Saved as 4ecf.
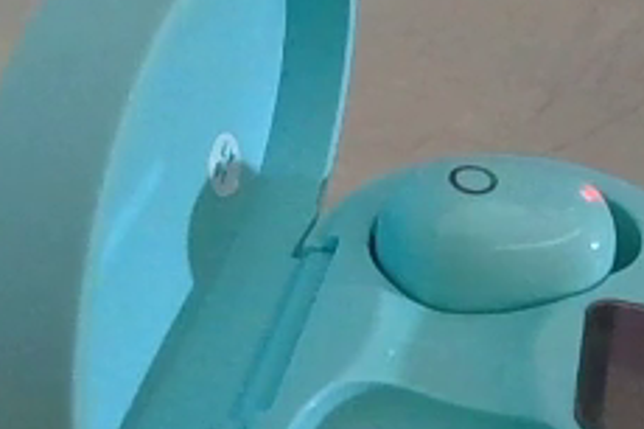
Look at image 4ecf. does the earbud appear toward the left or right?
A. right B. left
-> A
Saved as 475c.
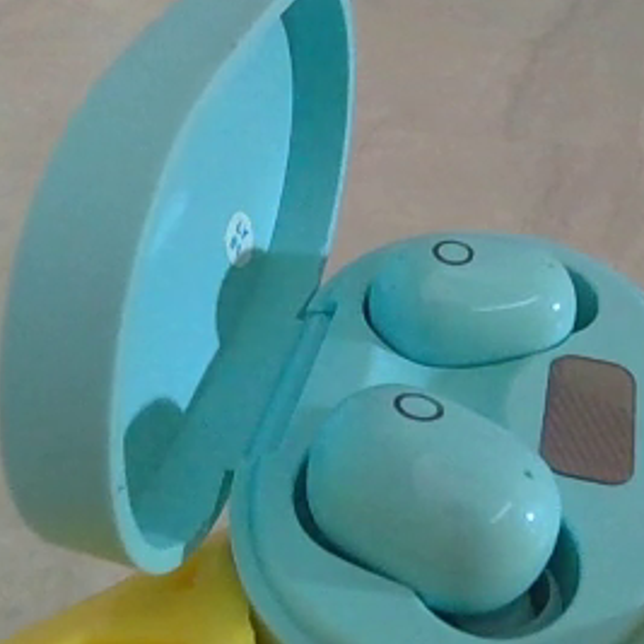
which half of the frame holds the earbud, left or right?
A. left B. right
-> B
